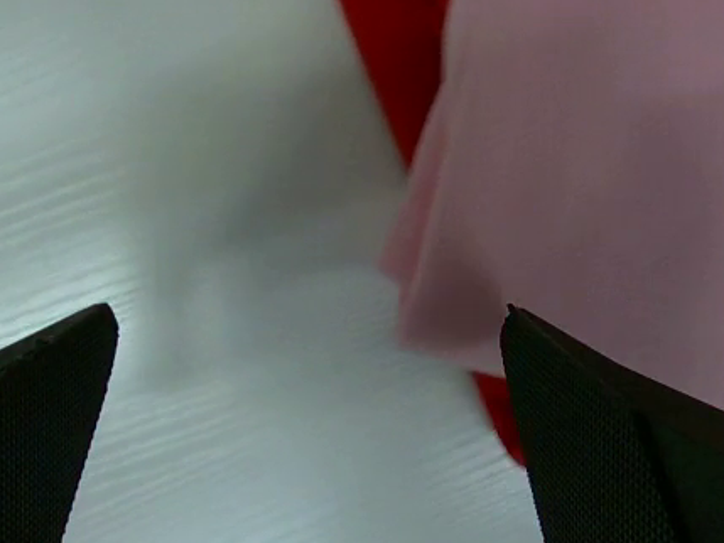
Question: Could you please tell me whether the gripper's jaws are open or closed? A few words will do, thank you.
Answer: They are open.

Question: What depth would a depth sensor at the camera report for the spot at pixel (655,125) in millimeters? A rough figure will do. Just the number.
Answer: 191

Question: Estimate how far from the lens pixel (29,9) is. Answer in millimeters. A rough figure will do. Just the number.
Answer: 178

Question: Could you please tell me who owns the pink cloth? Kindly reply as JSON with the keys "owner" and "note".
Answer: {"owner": null, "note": "The photo doesn't show who owns the pink cloth, so I can't tell."}

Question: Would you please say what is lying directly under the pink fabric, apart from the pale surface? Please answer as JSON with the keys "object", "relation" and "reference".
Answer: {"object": "red item", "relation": "under", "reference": "pink fabric"}

